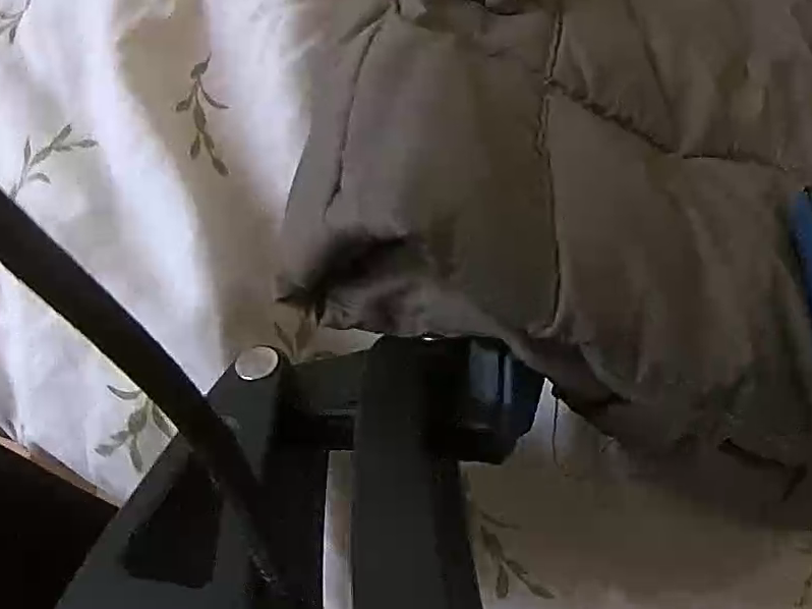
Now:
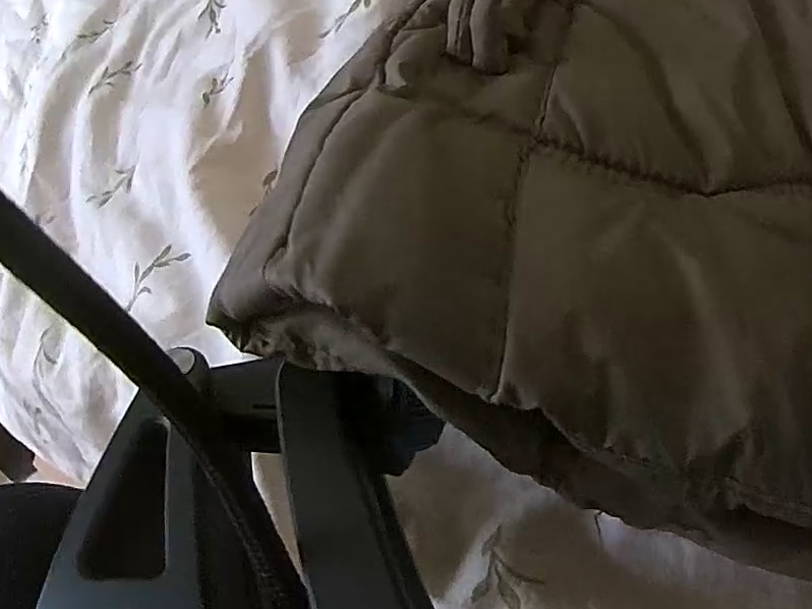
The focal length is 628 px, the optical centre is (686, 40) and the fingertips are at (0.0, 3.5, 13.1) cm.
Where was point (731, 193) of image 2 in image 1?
[700, 159]
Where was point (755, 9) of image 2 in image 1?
[714, 17]
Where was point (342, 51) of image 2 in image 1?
out of view
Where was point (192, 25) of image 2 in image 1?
out of view
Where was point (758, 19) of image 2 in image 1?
[717, 26]
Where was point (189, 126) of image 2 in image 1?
out of view
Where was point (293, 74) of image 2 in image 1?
out of view
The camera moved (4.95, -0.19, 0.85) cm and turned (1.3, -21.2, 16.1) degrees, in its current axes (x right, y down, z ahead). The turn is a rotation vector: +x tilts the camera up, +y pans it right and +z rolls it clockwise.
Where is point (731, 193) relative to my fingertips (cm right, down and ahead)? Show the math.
In image 1: (700, 159)
Lens distortion: small
With the camera's turn undone = (700, 159) rotated by (-1.3, 21.2, -16.1) degrees = (983, 141)
Shift in x = 983 - 731 = 252 px
Pixels from centre = 983 - 686 = 297 px
Depth = (focal length * move right - pixels from centre * move ahead) / shift = (628 * 4.95 - 297 * 0.85) / 252 = (3108.6 - 252.45) / 252 = 2856.15 / 252 = 11.3 cm
Right of the camera = (x - centre x) * depth / focal length = (731 - 686) * 11.3 / 628 = 0.8 cm
Down from the camera = (y - centre y) * depth / focal length = (193 - 40) * 11.3 / 628 = 2.8 cm
Offset = (right, down, depth) - fingertips = (0.8, 2.8, 11.3) - (0.0, 3.5, 13.1) = (0.8, -0.7, -1.8) cm
Would the fingertips close on that exact spot? maybe
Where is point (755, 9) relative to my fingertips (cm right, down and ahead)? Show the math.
In image 1: (714, 17)
Lens distortion: small
With the camera's turn undone = (714, 17) rotated by (-1.3, 21.2, -16.1) degrees = (952, -12)
Shift in x = 952 - 755 = 197 px
Pixels from centre = 952 - 686 = 266 px
Depth = (focal length * move right - pixels from centre * move ahead) / shift = (628 * 4.95 - 266 * 0.85) / 197 = (3108.6 - 226.1) / 197 = 2882.5 / 197 = 14.6 cm
Right of the camera = (x - centre x) * depth / focal length = (755 - 686) * 14.6 / 628 = 1.6 cm
Down from the camera = (y - centre y) * depth / focal length = (9 - 40) * 14.6 / 628 = -0.7 cm
Offset = (right, down, depth) - fingertips = (1.6, -0.7, 14.6) - (0.0, 3.5, 13.1) = (1.6, -4.2, 1.5) cm
Would the fingertips close on that exact spot? no
